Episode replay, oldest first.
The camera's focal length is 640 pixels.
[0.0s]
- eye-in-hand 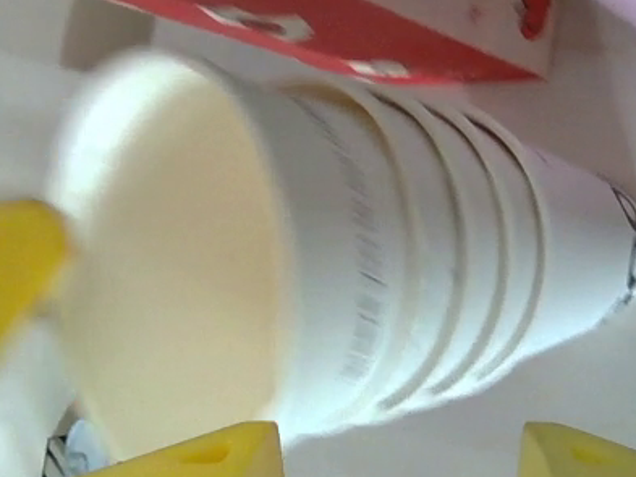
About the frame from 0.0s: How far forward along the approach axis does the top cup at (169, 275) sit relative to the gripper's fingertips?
The along-axis distance from the fingertips to the top cup at (169, 275) works out to 51 millimeters.
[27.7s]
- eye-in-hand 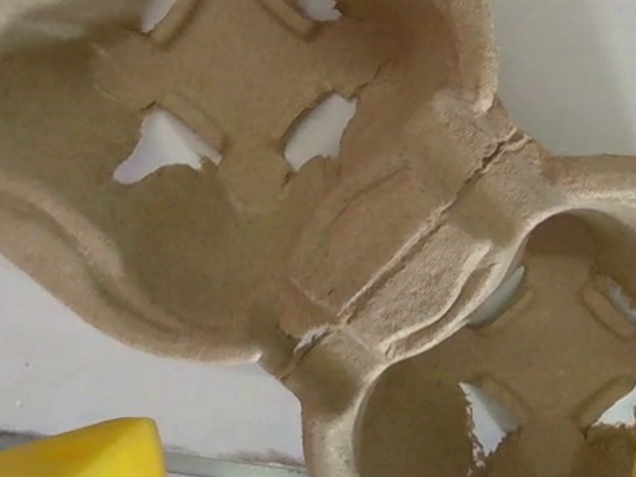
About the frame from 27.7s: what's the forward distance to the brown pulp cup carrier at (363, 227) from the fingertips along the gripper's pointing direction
Moving straight along its axis, the tool tip reaches the level of the brown pulp cup carrier at (363, 227) after 37 millimeters.
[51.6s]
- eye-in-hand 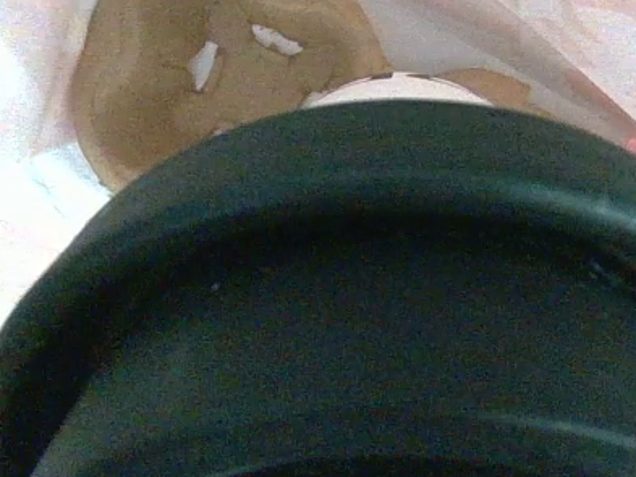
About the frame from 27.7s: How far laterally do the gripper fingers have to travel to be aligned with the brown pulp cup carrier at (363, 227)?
Centering the tool tip on the brown pulp cup carrier at (363, 227) calls for a sideways translation of 7 millimeters to the left.
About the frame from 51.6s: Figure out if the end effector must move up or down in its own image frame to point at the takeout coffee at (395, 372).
For pointing at the takeout coffee at (395, 372), the required shift in the wrist image is up.
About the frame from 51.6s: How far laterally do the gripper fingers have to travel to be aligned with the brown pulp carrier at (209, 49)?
The left/right displacement of the brown pulp carrier at (209, 49) relative to the tool tip is 80 millimeters to the left.
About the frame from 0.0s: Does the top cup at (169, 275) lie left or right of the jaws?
With respect to the fingers, the top cup at (169, 275) is located on the left.
